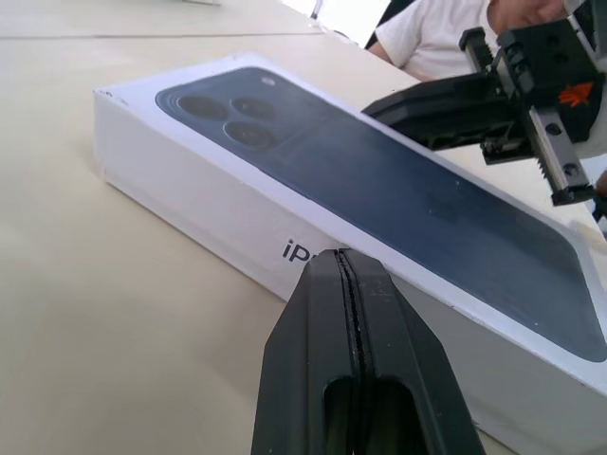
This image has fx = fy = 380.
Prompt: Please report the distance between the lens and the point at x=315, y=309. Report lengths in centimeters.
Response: 6.9cm.

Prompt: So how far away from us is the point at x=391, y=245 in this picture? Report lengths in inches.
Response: 4.3in.

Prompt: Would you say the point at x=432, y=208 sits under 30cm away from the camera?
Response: Yes.

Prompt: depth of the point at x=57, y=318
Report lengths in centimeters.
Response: 10.1cm.

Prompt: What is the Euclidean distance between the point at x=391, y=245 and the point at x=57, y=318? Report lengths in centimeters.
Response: 9.6cm.

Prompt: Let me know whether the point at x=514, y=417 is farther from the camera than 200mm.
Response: No.

